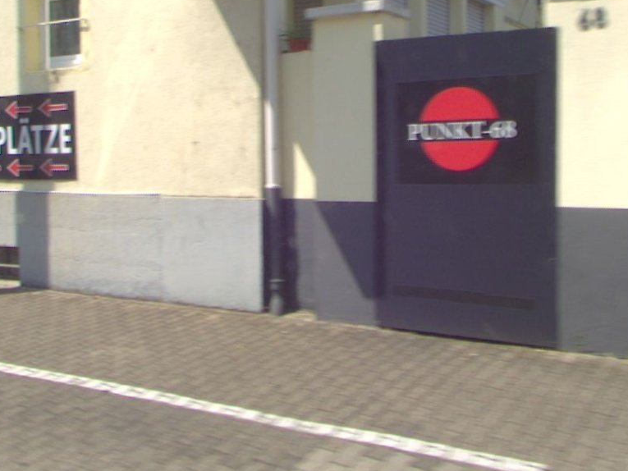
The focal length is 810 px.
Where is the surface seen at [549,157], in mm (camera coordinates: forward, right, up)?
(5288, 1518, 489)

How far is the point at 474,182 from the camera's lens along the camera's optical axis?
553 centimetres

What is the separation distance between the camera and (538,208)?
534 centimetres

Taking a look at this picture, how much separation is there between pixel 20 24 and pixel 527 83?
4.96 metres

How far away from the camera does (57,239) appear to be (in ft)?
24.7

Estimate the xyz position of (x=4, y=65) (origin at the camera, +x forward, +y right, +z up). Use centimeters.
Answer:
(777, -308, 163)

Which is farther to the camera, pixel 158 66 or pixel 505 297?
pixel 158 66

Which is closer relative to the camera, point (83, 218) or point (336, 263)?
point (336, 263)

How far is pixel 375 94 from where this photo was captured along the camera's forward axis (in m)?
5.82

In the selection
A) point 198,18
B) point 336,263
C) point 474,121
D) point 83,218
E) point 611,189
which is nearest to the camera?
point 611,189

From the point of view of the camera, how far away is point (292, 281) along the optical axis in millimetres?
6513

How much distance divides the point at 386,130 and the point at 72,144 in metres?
3.23

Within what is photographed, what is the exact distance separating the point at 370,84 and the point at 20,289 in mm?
4044

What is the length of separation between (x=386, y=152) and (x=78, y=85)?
3.18 m

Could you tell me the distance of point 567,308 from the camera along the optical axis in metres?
5.31

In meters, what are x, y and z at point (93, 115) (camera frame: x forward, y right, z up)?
(7.25, -2.03, 1.06)

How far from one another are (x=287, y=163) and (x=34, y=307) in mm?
2540

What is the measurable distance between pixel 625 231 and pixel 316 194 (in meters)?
2.22

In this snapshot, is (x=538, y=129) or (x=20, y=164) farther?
(x=20, y=164)

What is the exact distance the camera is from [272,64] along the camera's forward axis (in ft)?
20.8

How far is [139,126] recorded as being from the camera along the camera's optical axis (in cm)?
699

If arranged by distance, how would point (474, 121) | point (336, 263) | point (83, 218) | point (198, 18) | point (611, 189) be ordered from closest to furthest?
1. point (611, 189)
2. point (474, 121)
3. point (336, 263)
4. point (198, 18)
5. point (83, 218)

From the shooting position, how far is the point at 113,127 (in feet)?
23.4
